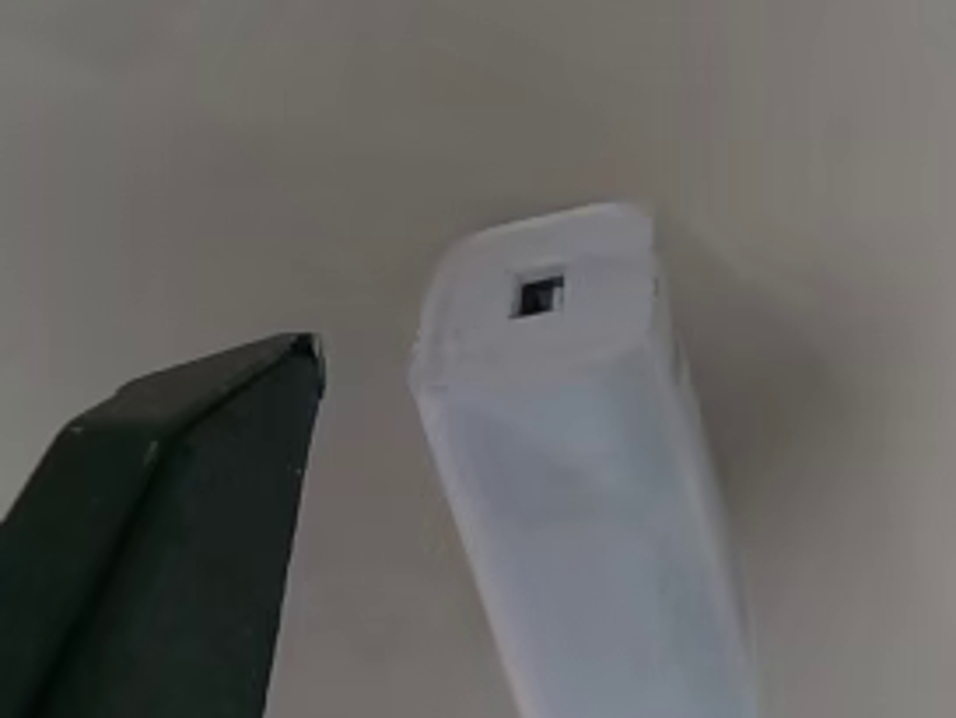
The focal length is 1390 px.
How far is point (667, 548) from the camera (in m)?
0.12
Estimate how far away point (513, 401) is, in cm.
11.8
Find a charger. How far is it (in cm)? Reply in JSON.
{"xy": [572, 495], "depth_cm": 12.2}
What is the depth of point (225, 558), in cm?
8.2
